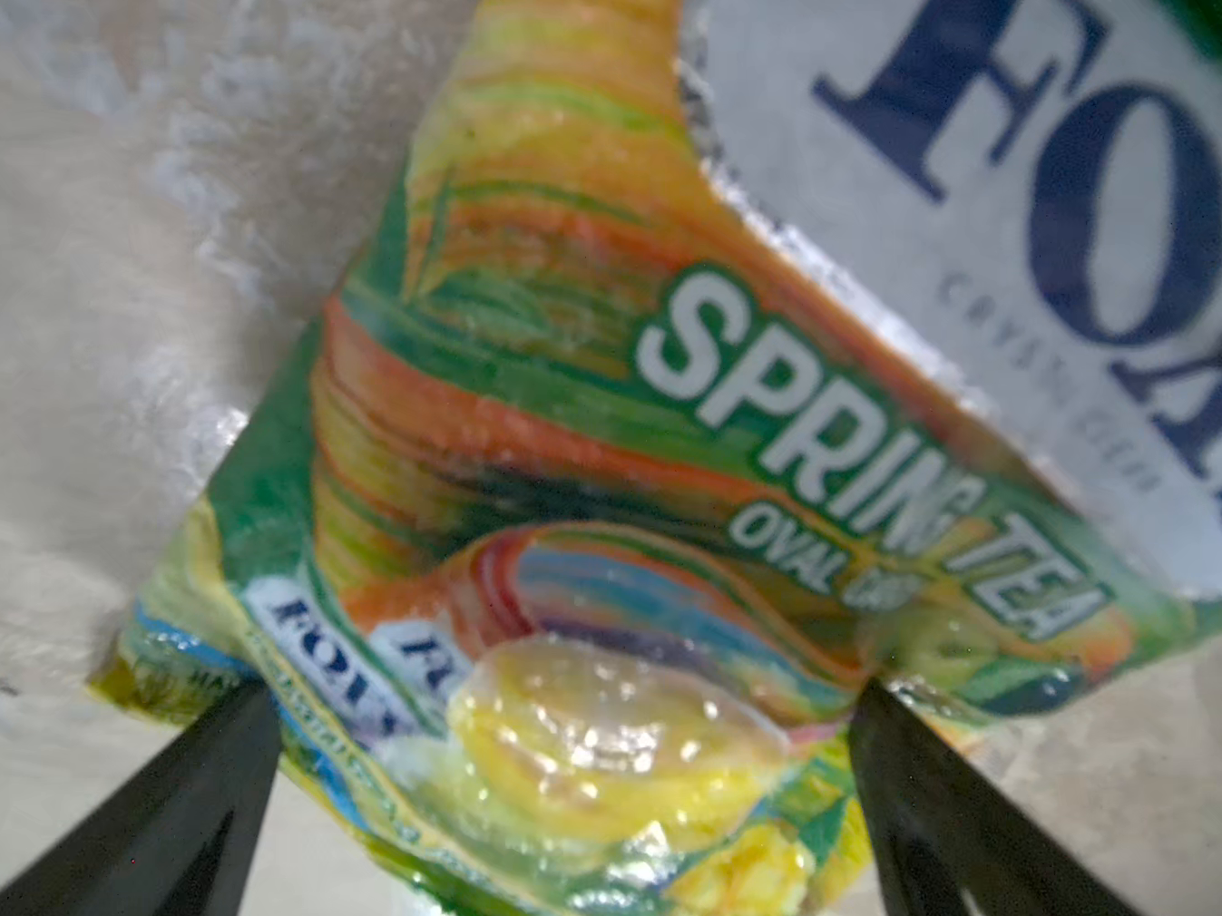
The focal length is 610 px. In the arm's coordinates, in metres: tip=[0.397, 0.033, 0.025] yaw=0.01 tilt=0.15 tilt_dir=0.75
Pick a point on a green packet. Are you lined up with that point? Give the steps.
Green packet: at (523, 544)
Going straight down, the gripper lands at: (552, 726)
Error right in the image: about -0.005 m
Error up in the image: about 0.042 m
Image right, in the arm's axes = (cos(yaw), sin(yaw)) = (cos(0.01), sin(0.01)) = (1.000, 0.010)
Image up, in the arm's axes = (-sin(yaw), cos(yaw)) = (-0.010, 1.000)
Move = error right * image right + error up * image up = -0.005 * (1.000, 0.010) + 0.042 * (-0.010, 1.000) = (-0.005, 0.042) m
New position = tip + move = (0.397, 0.033) + (-0.005, 0.042) = (0.392, 0.075) m
Distance to move = sqrt((-0.005)^2 + 0.042^2) = 0.042 m
Lined up (within 0.02 m)? 0.042 >= 0.02, so no
